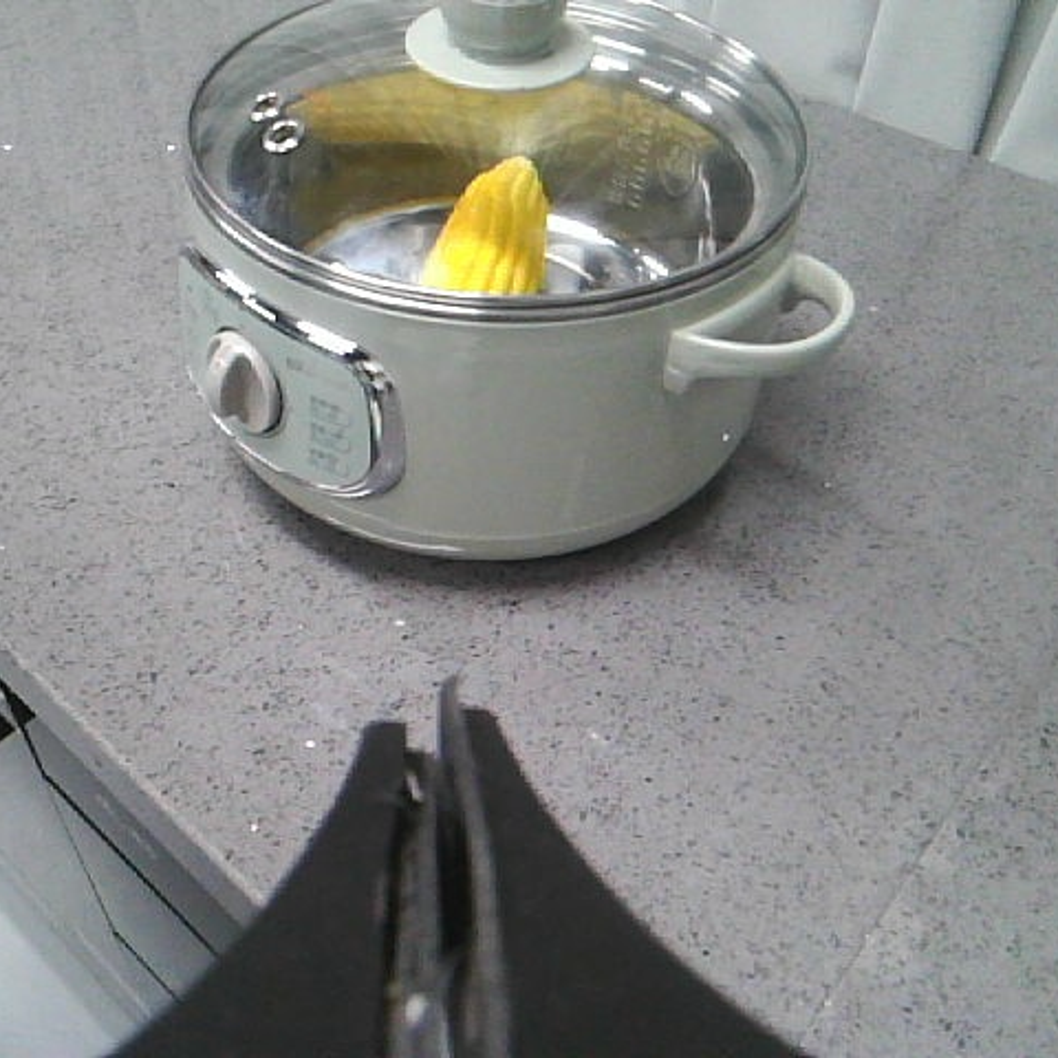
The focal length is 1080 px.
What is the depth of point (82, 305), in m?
0.568
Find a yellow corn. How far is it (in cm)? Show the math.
Location: (490, 252)
Opposite edges: (447, 221), (544, 227)
Size in pixels = sqrt((544 - 447)**2 + (227 - 221)**2) = 97 px
True size ~ 4.2 cm
Distance = focal length * true size / size in pixels = 1080 * 4.2 / 97 = 46.8 cm
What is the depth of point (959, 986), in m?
0.330
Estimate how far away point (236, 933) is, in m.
0.366
